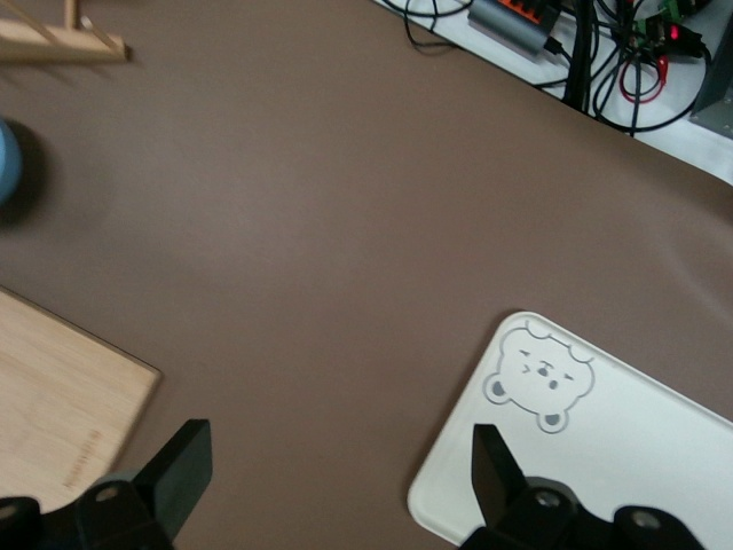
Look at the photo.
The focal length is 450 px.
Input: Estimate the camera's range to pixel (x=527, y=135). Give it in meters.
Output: Around 0.514 meters.
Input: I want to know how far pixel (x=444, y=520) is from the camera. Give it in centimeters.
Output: I'd say 49.0 centimeters.
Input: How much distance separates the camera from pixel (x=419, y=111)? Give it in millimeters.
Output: That's 512 millimeters.
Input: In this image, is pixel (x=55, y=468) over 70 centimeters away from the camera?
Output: no
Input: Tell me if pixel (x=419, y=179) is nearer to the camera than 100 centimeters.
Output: yes
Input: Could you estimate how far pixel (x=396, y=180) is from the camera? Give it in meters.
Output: The camera is 0.509 meters from pixel (x=396, y=180).
